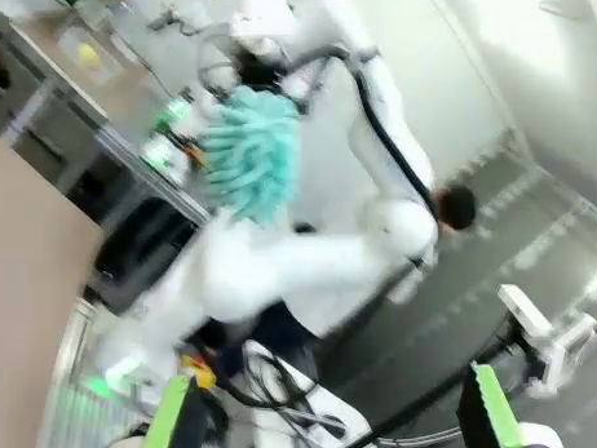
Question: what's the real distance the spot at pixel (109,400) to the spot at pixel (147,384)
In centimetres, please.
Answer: 9.9 cm

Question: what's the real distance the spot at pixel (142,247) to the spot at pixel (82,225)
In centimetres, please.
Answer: 111.0 cm

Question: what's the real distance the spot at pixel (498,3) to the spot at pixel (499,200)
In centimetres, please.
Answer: 150.0 cm

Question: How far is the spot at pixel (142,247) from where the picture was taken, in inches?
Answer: 82.9 in

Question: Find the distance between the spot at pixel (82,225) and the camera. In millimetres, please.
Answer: 1024 mm

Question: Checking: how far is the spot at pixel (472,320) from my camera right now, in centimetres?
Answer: 282.7 cm

